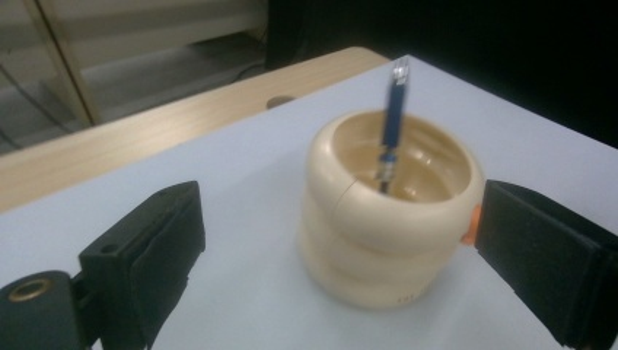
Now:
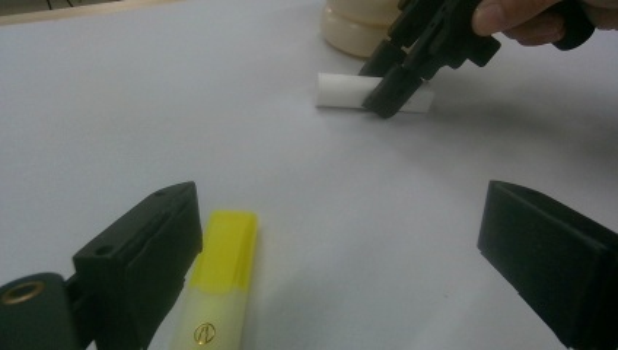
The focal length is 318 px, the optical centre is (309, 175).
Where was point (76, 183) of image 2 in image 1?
out of view
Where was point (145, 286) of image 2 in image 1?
on the gripper
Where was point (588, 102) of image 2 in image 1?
out of view
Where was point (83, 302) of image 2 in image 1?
on the gripper
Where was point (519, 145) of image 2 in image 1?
out of view
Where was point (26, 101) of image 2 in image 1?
out of view
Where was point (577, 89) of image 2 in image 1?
out of view
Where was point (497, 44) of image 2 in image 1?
moved
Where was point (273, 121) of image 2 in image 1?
out of view
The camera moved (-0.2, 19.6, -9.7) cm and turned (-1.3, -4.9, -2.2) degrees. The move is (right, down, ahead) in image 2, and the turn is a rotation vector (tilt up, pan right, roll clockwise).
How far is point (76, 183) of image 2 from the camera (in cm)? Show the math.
In image 1: out of view, so can't triangulate
Depth by eye: about 17.7 cm
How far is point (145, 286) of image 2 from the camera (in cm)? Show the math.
In image 1: it moves with the camera, so can't triangulate
Depth by eye: about 6.4 cm
